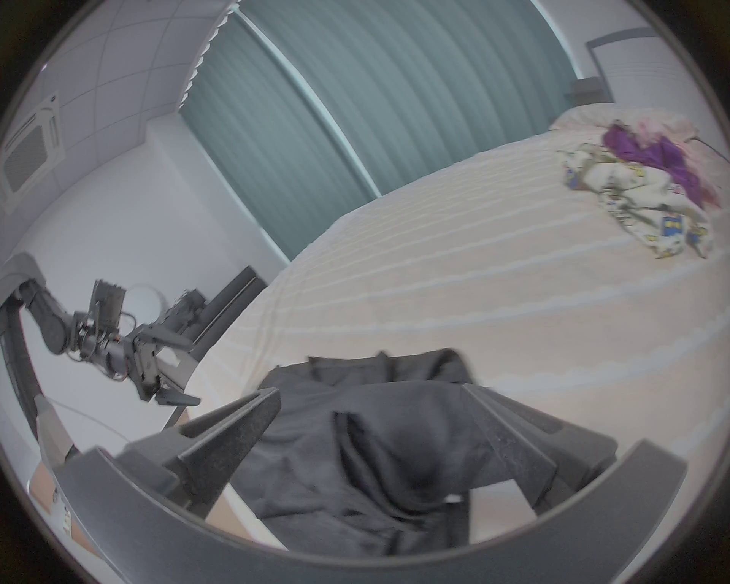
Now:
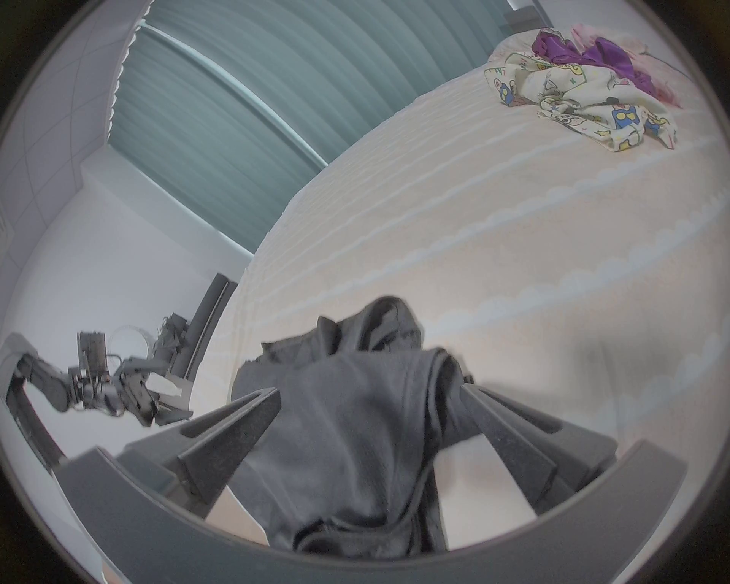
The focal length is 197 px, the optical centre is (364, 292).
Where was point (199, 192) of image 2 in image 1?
[253, 186]
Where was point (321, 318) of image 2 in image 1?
[381, 353]
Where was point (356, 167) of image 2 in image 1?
[414, 208]
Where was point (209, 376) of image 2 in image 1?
[220, 364]
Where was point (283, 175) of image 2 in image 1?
[336, 194]
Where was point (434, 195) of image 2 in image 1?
[498, 263]
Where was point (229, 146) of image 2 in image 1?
[293, 153]
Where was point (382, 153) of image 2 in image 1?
[444, 203]
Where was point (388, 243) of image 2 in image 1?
[450, 297]
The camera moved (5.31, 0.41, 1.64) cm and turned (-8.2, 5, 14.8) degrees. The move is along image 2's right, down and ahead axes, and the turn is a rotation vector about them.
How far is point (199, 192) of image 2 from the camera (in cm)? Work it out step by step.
In image 1: (253, 186)
Lens distortion: too large to triangulate
Depth: about 154.5 cm
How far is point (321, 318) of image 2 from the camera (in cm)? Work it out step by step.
In image 1: (381, 353)
Lens distortion: small
Without the rotation = (381, 353) rotated by (8.2, -5, -14.8) degrees = (375, 319)
Disparity in x = 375 - 321 = 54 px
Pixels from centre = 375 - 364 = 11 px
Depth = (focal length * move right - pixels from centre * move ahead) / disparity = (197 * 5.31 - 11 * 1.64) / 54 = (1046.07 - 18.04) / 54 = 1028.03 / 54 = 19.0 cm
